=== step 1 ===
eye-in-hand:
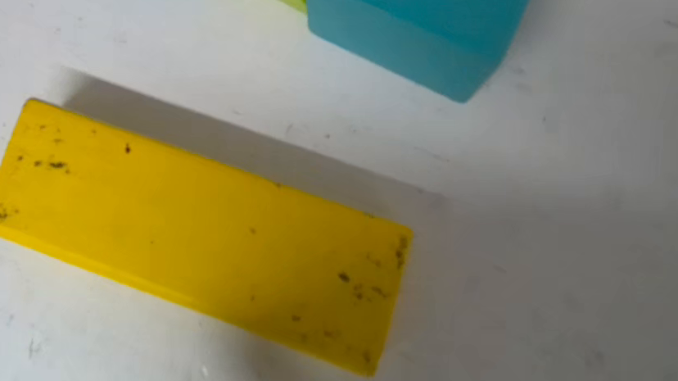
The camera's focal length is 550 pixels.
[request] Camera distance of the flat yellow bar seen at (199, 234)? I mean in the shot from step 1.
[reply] 117 mm
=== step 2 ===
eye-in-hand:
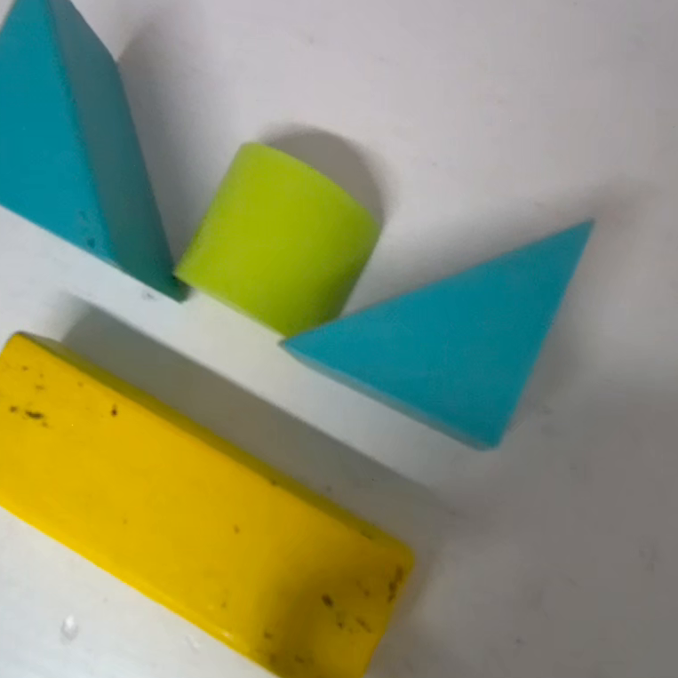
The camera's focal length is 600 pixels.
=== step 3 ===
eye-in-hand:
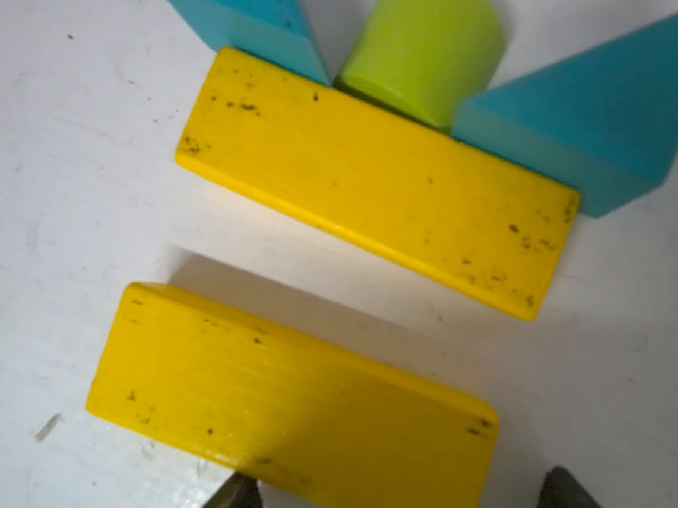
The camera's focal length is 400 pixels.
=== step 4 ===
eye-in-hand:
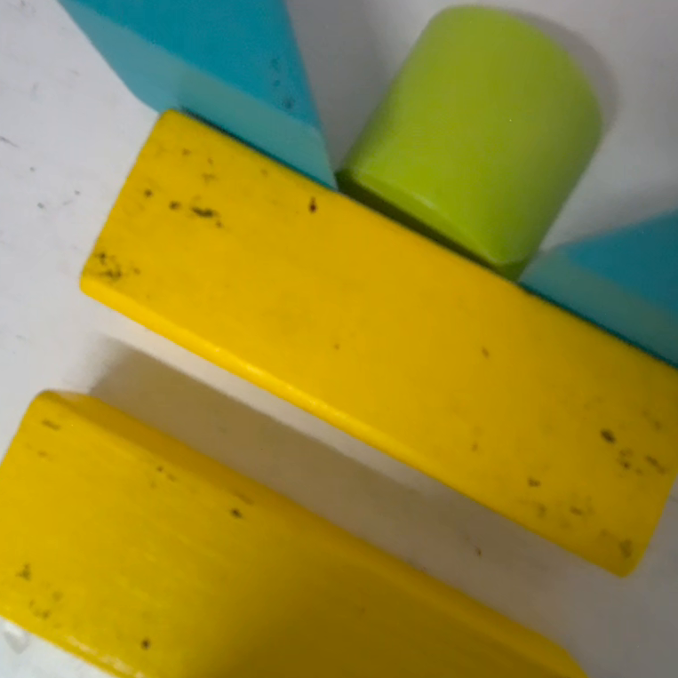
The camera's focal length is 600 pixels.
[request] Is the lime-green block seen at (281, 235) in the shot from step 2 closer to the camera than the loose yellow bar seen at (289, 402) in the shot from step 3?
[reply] No
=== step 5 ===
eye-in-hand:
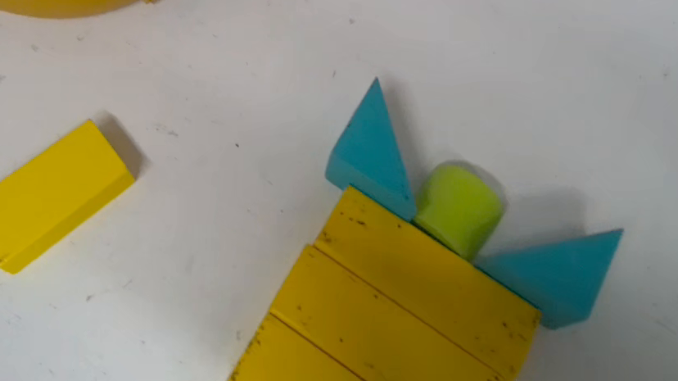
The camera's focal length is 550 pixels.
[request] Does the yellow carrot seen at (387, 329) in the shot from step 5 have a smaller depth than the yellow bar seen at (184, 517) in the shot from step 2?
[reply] No
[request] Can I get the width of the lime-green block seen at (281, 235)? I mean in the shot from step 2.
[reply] 32 mm
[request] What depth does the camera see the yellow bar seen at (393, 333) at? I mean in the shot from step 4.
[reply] 88 mm
